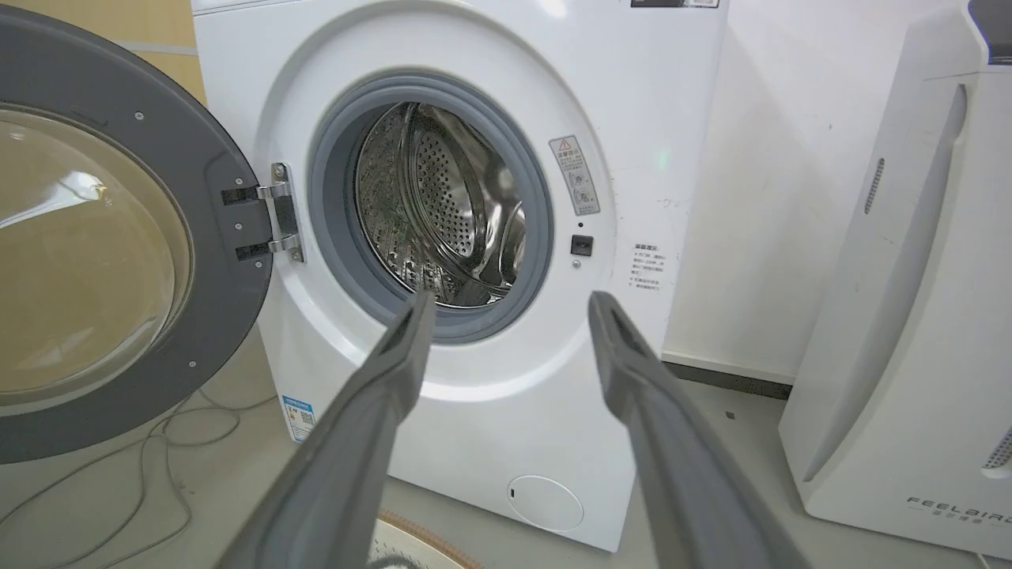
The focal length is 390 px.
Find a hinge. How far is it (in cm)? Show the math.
Pixel: (275, 192)
Edge pixels: (271, 167), (283, 250)
Apparent size = √((283 - 271)² + (250 - 167)²) = 84 px
True size ≈ 11.3 cm
Distance = focal length × true size / apparent size = 390 × 11.3 / 84 = 52.5 cm
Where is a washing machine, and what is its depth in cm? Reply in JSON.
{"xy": [444, 147], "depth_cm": 83.0}
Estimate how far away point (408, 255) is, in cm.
83.1
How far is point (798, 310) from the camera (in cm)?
81.3
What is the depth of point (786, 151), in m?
0.725
